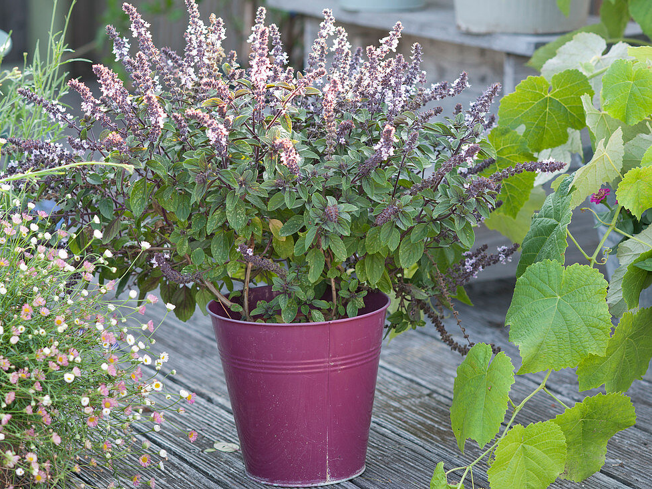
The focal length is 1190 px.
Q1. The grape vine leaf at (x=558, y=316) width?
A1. 0.12 m

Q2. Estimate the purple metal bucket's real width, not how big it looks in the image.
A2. 0.23 m

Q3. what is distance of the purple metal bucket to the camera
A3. 1.34 m

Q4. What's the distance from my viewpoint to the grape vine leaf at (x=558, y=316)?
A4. 1.24 m

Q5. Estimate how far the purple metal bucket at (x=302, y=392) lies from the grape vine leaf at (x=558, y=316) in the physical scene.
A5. 0.30 m

